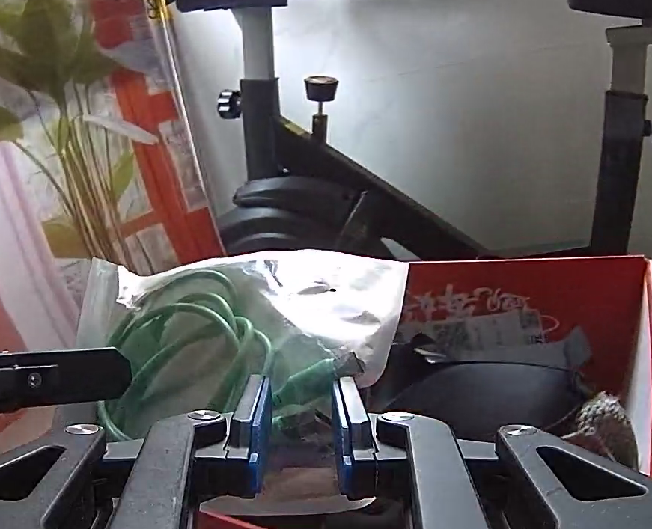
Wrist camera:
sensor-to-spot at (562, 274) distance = 12.7in
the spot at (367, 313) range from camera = 7.4in
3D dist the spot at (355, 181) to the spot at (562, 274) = 23.9in
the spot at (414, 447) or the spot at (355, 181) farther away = The spot at (355, 181)
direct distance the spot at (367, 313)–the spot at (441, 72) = 37.7in
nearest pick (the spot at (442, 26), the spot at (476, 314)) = The spot at (476, 314)
